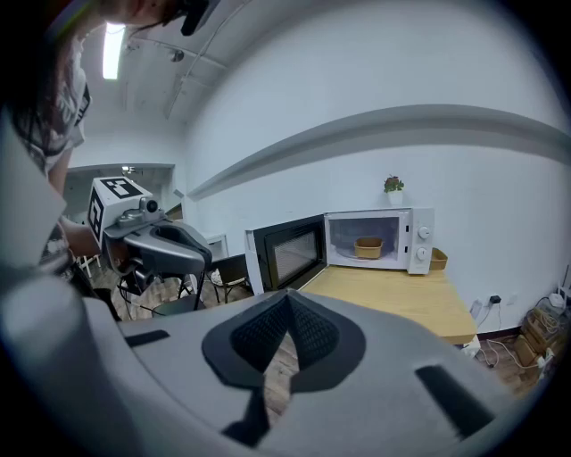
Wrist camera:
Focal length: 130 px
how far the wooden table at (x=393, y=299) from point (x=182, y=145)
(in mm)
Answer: 3883
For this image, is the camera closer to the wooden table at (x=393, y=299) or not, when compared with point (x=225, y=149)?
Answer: yes
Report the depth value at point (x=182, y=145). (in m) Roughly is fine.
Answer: 2.31
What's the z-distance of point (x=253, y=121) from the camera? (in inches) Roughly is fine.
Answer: 40
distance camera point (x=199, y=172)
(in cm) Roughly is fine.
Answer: 186
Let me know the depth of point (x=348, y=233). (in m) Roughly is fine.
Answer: 0.79
